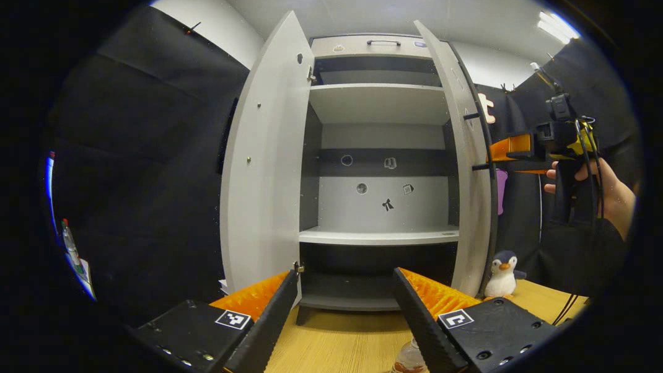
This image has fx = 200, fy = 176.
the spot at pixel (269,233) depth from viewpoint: 28.8 centimeters
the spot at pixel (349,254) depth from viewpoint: 66.6 centimeters
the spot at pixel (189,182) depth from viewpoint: 72.9 centimeters
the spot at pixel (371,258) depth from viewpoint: 65.4 centimeters
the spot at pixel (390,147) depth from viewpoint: 68.5 centimeters
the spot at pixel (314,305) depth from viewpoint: 41.2 centimeters
